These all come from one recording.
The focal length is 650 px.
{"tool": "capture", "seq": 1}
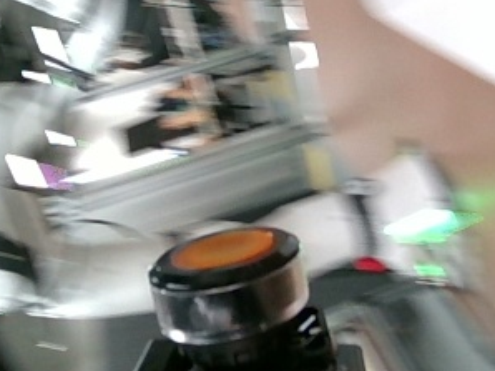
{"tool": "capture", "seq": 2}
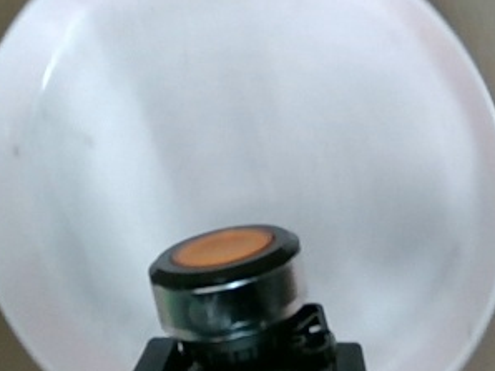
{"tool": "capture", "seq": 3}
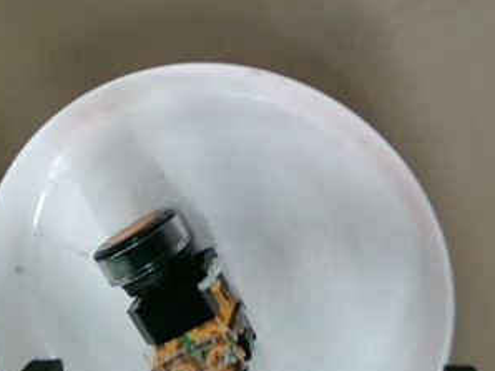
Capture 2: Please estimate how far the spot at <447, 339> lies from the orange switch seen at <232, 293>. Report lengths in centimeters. I'd say 10.4 cm.
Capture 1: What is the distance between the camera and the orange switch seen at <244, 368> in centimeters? 14.5 cm or so.
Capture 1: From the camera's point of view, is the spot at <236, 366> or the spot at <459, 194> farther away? The more distant is the spot at <459, 194>.
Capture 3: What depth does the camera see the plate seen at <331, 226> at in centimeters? Around 24.6 cm.
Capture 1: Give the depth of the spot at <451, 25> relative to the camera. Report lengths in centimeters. Approximately 43.8 cm.
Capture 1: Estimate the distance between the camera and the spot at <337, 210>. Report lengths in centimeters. The camera is 100.4 cm from the spot at <337, 210>.
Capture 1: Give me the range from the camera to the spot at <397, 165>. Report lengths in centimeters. Depth: 104.2 cm.
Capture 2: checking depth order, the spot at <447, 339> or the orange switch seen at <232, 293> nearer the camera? The orange switch seen at <232, 293>.
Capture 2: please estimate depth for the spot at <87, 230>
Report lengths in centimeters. About 24.1 cm.
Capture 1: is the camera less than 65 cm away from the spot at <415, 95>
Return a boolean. False
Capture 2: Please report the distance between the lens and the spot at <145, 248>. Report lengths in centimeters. The camera is 23.7 cm from the spot at <145, 248>.
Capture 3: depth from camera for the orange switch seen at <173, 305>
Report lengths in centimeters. The depth is 23.4 cm.
